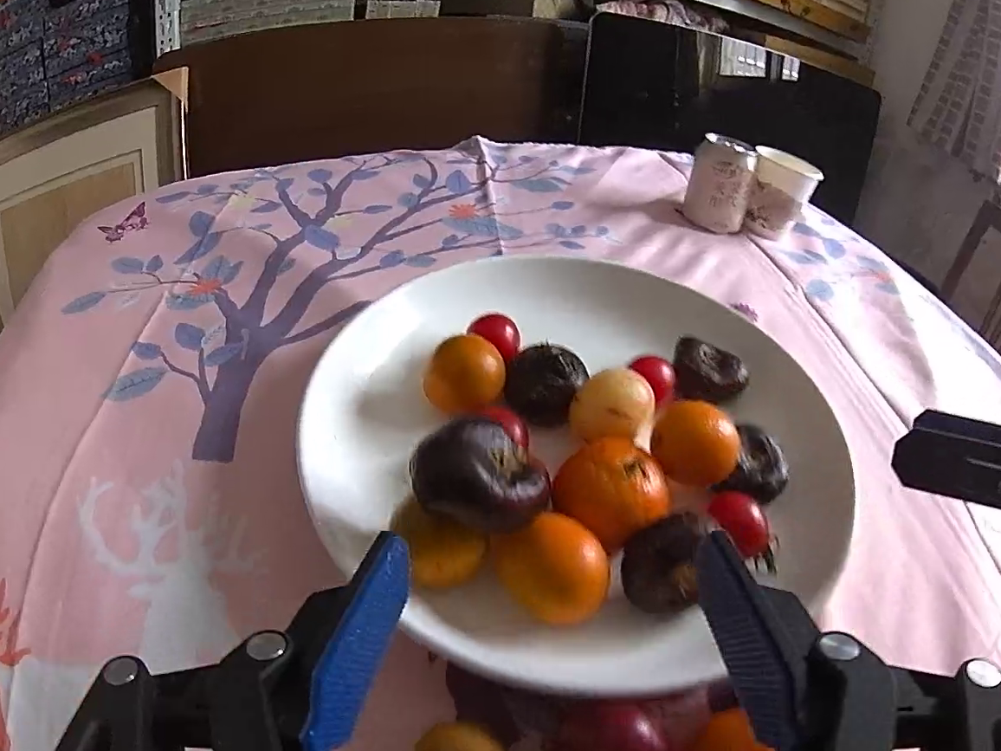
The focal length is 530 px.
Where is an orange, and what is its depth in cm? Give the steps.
Location: (610, 485)
Edge pixels: (579, 449), (637, 529)
Size in the image = √((637 − 579)² + (529 − 449)²) = 99 px
Real size ≈ 3.8 cm
Depth = focal length × real size ÷ size in the image = 530 × 3.8 ÷ 99 = 20.3 cm
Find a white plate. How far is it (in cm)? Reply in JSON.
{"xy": [364, 414], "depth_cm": 24.1}
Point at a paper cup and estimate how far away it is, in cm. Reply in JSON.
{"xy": [787, 179], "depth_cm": 46.1}
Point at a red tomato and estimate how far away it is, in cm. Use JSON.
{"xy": [494, 328], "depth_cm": 26.8}
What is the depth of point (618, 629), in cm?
18.6
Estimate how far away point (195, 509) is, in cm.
20.0
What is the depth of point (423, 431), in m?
0.247
